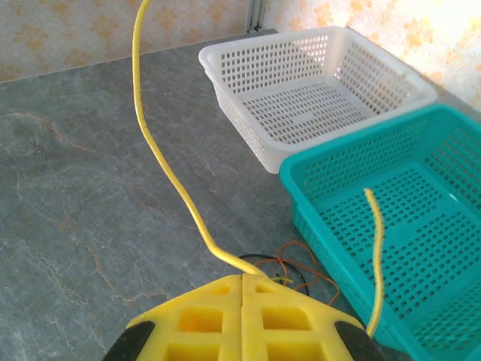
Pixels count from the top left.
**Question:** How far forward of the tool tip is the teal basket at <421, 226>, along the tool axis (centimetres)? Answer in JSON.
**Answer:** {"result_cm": 29.9}

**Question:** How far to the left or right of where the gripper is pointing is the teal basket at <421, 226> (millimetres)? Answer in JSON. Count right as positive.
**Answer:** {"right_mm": 271}

